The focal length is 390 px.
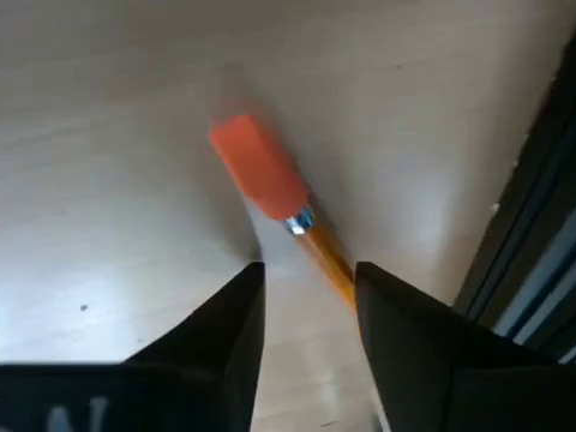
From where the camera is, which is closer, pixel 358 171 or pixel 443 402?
pixel 443 402

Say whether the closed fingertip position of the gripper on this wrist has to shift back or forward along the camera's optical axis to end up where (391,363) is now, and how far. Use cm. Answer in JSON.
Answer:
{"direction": "back", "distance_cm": 2.5}

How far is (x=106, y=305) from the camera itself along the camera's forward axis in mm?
107

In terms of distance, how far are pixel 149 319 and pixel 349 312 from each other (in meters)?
0.068

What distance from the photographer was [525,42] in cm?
7.2

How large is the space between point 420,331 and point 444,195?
1.74 inches

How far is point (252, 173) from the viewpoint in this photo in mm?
81

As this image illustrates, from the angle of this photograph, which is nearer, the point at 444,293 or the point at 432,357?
the point at 432,357

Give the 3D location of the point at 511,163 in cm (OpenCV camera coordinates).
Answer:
(5.7, -1.3, 9.8)

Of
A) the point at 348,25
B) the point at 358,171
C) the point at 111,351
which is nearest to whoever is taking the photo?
the point at 348,25

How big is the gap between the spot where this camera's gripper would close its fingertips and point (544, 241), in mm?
66

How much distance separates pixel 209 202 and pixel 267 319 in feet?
0.198

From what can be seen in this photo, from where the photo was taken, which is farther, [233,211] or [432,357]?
[233,211]

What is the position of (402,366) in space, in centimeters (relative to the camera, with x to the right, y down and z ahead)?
(2.3, 3.1, 7.9)

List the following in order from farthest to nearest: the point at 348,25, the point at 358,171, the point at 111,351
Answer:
the point at 111,351, the point at 358,171, the point at 348,25

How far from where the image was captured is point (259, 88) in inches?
2.71

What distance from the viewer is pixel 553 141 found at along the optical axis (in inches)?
3.60

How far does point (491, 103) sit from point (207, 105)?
0.193 ft

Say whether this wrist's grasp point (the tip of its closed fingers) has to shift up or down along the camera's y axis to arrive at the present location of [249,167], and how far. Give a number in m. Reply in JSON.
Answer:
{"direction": "up", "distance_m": 0.029}

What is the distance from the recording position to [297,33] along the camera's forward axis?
0.063m

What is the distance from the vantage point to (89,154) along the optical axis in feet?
0.236

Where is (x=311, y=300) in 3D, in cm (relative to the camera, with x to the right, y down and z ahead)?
(0.8, 2.8, 12.9)

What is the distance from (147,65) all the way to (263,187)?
3.3 cm

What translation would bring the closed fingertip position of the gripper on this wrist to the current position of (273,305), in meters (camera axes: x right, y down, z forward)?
(-0.014, 0.010, 0.017)

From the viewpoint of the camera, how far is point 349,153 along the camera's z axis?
8.5 cm

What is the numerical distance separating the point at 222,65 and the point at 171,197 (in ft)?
0.104

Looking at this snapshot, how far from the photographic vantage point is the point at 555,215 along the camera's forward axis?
0.346 feet
